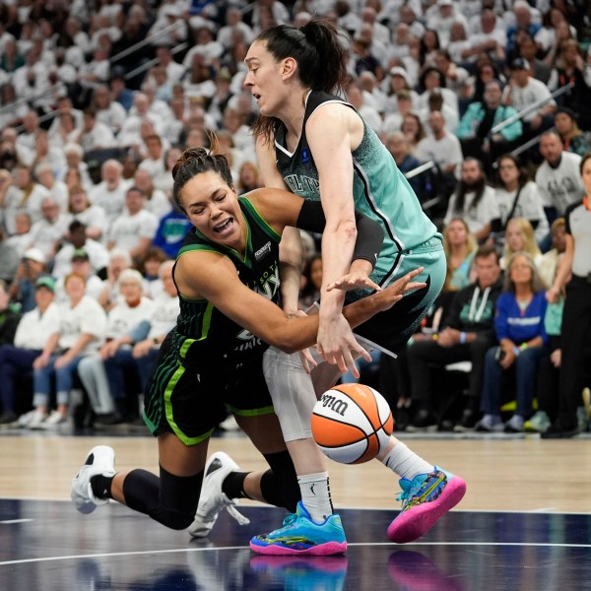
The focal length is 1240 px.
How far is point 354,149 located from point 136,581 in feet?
5.15

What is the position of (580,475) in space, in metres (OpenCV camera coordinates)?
(1.57, 0.99, 6.84)

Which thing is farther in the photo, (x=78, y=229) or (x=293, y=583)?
(x=78, y=229)

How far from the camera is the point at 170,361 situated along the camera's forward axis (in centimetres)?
456

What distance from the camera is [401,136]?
11945 millimetres

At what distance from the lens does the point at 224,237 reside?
4164 mm

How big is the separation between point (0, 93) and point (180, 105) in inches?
178

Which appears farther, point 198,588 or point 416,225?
point 416,225

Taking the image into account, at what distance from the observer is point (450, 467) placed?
7188 millimetres

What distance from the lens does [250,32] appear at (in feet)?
56.1

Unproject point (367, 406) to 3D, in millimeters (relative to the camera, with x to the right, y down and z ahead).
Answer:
(245, 375, 4211)

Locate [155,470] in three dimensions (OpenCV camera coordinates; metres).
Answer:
(-0.82, 1.03, 7.30)

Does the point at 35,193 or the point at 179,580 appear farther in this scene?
the point at 35,193

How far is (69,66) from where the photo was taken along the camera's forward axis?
61.0 feet

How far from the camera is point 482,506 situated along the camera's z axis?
5.52 metres

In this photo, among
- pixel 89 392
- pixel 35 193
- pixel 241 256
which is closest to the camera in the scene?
pixel 241 256

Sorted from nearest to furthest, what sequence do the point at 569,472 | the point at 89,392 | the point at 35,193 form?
the point at 569,472, the point at 89,392, the point at 35,193

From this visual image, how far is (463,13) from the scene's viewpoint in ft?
50.2

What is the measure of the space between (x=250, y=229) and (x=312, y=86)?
1.80 feet

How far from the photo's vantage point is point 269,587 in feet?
11.8

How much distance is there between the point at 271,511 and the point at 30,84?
14448mm

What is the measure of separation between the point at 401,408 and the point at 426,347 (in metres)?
0.60

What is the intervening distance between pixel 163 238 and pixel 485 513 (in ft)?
27.4
